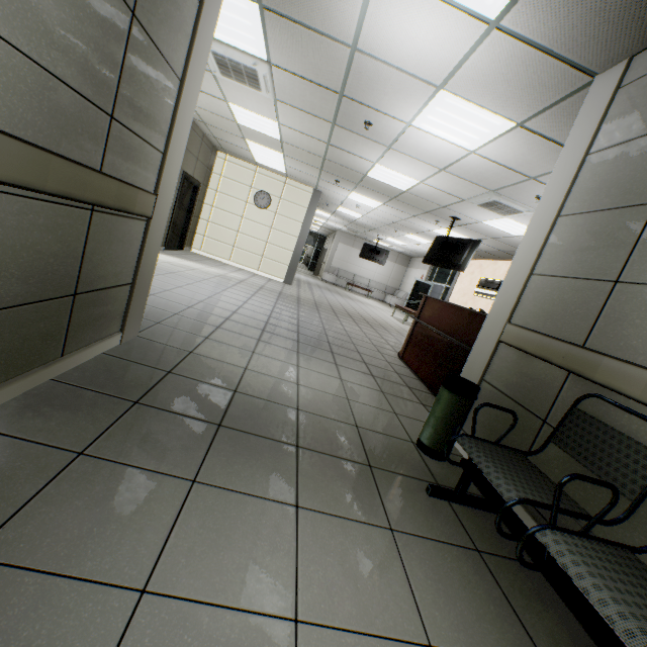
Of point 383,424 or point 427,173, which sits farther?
point 427,173

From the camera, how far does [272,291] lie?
829 cm

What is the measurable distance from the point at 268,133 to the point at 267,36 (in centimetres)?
342

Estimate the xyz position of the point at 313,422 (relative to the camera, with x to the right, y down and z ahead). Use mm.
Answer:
(-72, 740, 2430)

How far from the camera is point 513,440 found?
2.34 metres

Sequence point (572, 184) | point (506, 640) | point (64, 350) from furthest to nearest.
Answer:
point (572, 184)
point (64, 350)
point (506, 640)

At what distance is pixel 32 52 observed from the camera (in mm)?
1167

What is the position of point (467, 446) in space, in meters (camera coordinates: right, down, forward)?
(0.81, 0.69, 1.81)

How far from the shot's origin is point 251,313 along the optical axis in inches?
201

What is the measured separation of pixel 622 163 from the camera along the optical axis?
2199 mm

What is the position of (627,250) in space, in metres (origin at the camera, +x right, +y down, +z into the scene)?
(1.85, -0.45, 1.97)

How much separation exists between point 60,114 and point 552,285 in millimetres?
3094

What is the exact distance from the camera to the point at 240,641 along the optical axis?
970mm

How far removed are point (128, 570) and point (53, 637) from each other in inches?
8.7

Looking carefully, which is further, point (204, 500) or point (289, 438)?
point (289, 438)

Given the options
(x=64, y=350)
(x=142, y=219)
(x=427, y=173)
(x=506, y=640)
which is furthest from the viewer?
(x=427, y=173)

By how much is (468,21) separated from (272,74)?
284 cm

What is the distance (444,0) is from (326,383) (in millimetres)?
3318

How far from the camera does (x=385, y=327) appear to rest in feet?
30.6

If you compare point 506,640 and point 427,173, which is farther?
point 427,173

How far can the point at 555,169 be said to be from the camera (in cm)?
278

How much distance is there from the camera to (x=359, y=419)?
2.76 m

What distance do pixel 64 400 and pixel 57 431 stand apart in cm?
27
